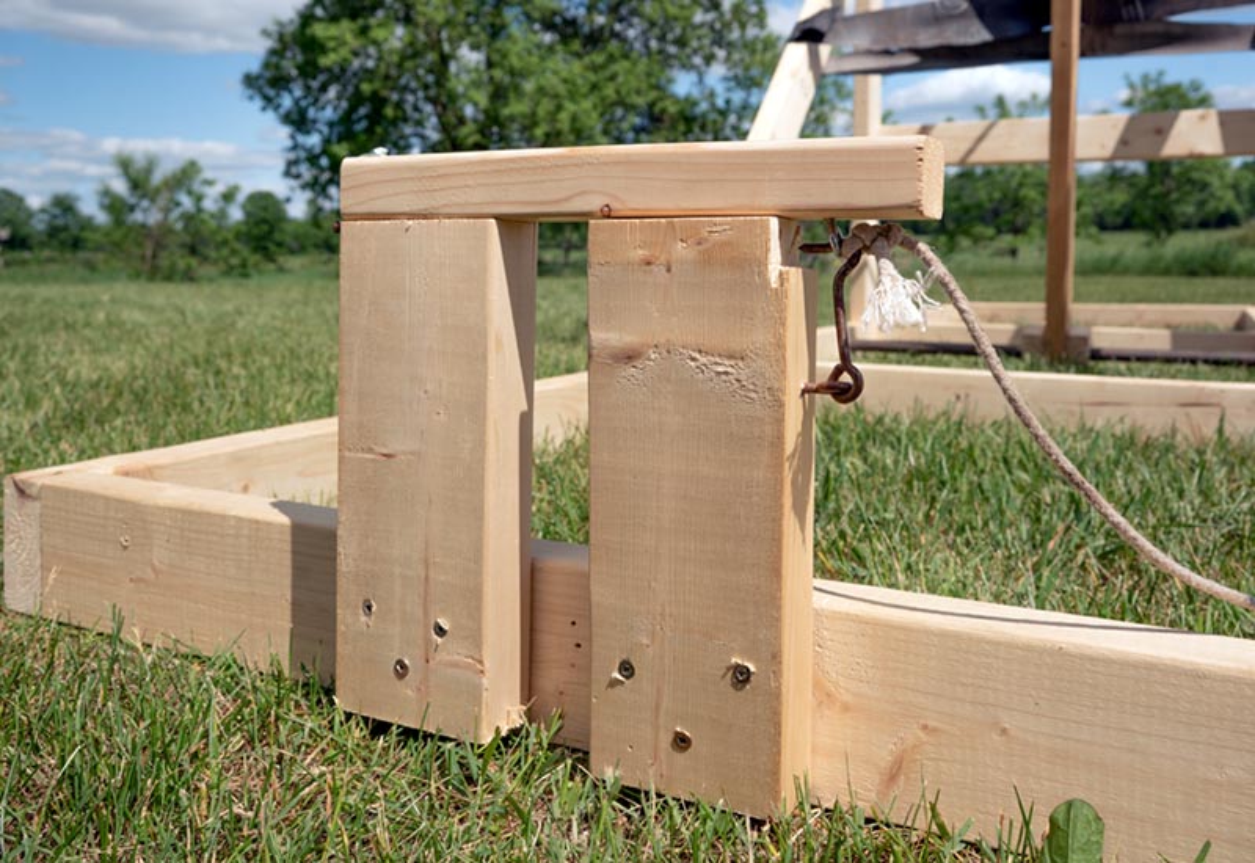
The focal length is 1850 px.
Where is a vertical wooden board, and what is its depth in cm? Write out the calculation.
Position in the image: (702, 506)
Edge pixels: (692, 223), (706, 797)
Span in pixels = √((706 − 692)² + (797 − 223)²) = 574 px
Physical span ≈ 27.8 cm
Distance from the camera = focal length × physical span ÷ span in pixels = 1850 × 27.8 ÷ 574 = 89.6 cm
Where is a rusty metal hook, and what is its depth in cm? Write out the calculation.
Position in the image: (843, 336)
Edge pixels: (835, 233), (840, 402)
Span in pixels = √((840 − 835)² + (402 − 233)²) = 169 px
Physical span ≈ 8.1 cm
Distance from the camera = focal length × physical span ÷ span in pixels = 1850 × 8.1 ÷ 169 = 88.7 cm
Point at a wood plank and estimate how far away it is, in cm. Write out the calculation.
Position in the image: (656, 181)
Edge pixels: (341, 185), (943, 171)
Span in pixels = √((943 − 341)² + (185 − 171)²) = 602 px
Physical span ≈ 29.4 cm
Distance from the camera = focal length × physical span ÷ span in pixels = 1850 × 29.4 ÷ 602 = 90.3 cm
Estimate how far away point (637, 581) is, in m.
0.916
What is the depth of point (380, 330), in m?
1.009
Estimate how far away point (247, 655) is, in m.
1.134
